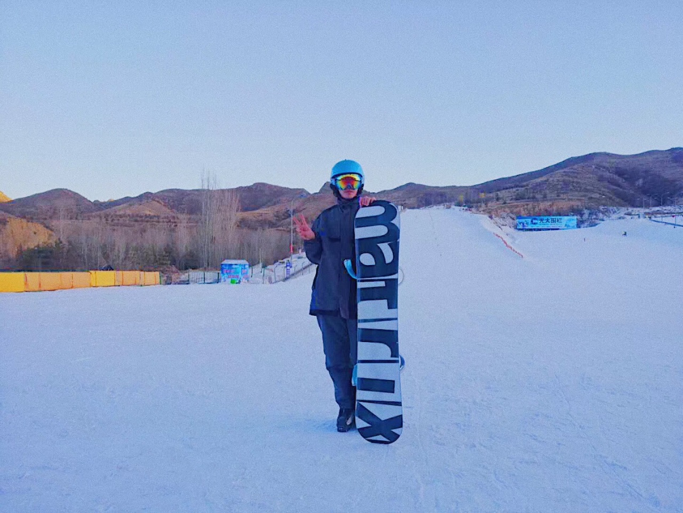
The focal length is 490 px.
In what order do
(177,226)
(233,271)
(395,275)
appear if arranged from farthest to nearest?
(177,226), (233,271), (395,275)

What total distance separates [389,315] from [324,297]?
439 mm

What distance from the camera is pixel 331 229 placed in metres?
3.19

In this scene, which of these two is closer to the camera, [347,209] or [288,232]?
[347,209]

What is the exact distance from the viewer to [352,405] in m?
3.19

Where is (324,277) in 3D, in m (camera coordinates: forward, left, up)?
(3.19, 0.11, -0.13)

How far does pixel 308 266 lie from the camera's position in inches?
1125

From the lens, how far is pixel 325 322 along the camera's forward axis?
10.4 ft

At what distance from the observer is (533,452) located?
2.80 m

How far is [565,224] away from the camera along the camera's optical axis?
51750 mm

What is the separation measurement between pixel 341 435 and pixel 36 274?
17366mm

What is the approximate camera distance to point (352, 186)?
126 inches

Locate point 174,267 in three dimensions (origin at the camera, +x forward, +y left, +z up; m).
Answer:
(40.97, 13.88, -0.95)

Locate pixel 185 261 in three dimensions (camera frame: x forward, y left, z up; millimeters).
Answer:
(43719, 13773, -402)

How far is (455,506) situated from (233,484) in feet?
3.43

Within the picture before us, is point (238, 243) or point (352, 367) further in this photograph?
point (238, 243)

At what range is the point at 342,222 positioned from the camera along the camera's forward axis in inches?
126

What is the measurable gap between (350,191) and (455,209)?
4677 cm

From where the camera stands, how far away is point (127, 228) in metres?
59.3

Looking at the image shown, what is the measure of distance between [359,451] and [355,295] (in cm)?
92

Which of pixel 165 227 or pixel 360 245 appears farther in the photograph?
pixel 165 227

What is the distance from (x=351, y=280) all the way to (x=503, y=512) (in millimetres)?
1529

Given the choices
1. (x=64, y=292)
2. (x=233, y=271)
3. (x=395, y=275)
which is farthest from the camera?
(x=233, y=271)
